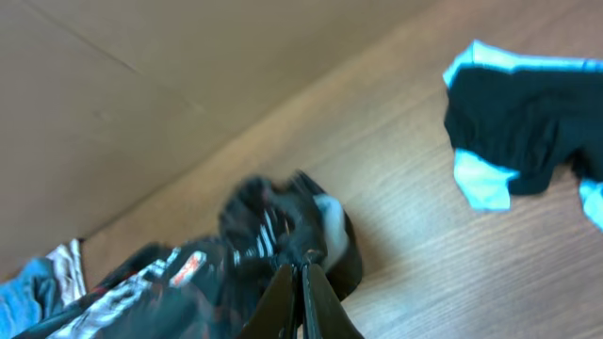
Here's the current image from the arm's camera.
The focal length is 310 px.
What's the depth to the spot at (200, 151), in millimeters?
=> The camera is 669 mm from the spot at (200, 151).
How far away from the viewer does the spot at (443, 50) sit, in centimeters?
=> That's 53.3 cm.
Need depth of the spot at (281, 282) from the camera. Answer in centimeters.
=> Maybe 7.7 cm.
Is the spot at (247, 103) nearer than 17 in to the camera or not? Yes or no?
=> no
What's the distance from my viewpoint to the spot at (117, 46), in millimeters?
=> That's 405 mm.
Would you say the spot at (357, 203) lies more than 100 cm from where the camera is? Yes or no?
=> no
